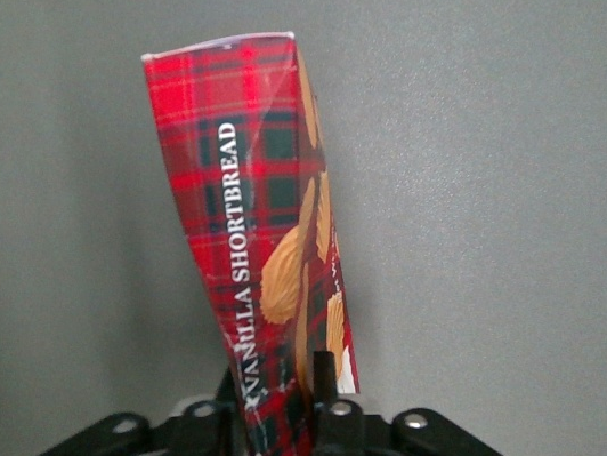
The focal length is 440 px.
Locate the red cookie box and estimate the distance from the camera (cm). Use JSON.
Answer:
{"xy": [258, 247], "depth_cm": 11.1}

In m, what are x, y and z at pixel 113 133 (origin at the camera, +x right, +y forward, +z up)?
(-0.097, 0.227, 0.048)

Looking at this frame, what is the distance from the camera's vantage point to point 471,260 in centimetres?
22.2

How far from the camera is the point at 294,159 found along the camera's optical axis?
111 millimetres

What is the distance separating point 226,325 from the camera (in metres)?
0.11

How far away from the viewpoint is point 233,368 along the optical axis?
0.12m

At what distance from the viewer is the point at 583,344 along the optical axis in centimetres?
22.3

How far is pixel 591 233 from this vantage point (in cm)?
21.7

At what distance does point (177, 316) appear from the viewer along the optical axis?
23.4 centimetres

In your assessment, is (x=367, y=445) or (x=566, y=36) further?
(x=566, y=36)

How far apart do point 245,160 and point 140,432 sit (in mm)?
73

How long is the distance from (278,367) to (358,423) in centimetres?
2.5

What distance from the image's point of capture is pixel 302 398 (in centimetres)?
12.6

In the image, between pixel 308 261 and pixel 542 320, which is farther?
pixel 542 320

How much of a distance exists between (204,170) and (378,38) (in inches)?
5.74

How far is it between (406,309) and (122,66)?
0.19 metres

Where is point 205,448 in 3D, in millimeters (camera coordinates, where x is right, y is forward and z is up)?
(-21, 97, -49)
